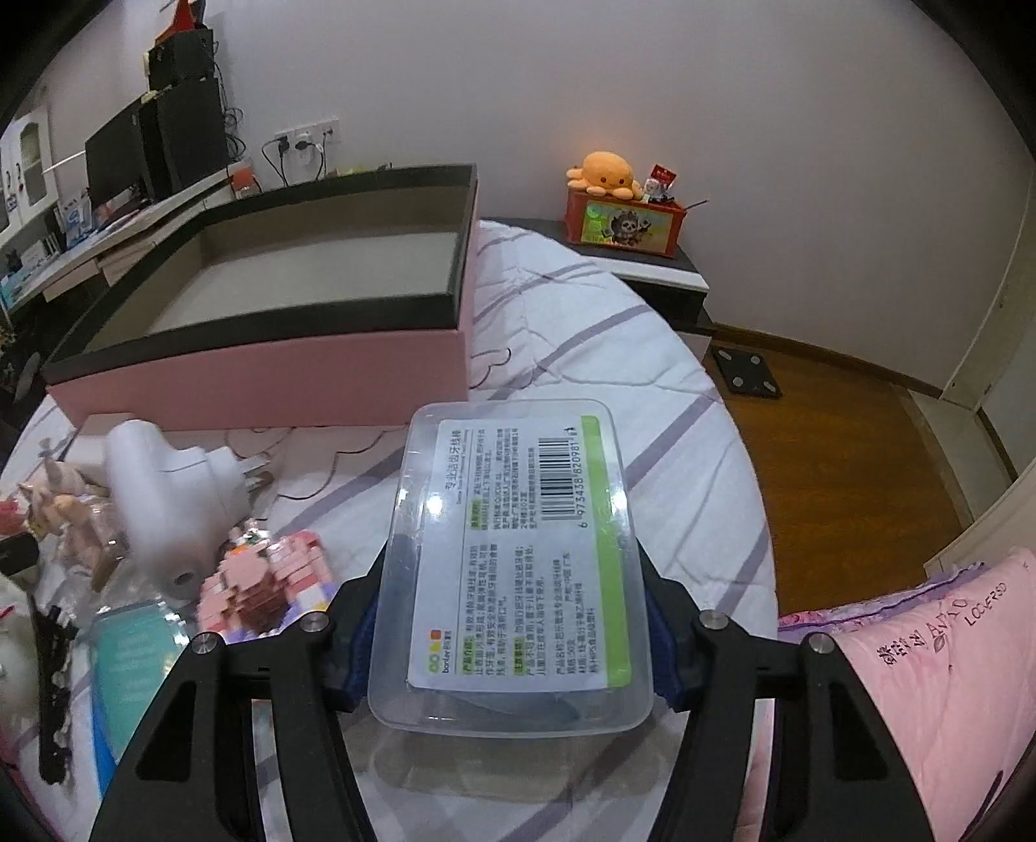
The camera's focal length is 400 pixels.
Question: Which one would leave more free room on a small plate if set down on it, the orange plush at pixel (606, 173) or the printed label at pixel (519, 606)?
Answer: the printed label

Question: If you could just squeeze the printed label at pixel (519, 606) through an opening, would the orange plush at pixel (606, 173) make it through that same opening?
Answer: no

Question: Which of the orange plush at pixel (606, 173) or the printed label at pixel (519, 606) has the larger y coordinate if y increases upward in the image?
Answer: the orange plush

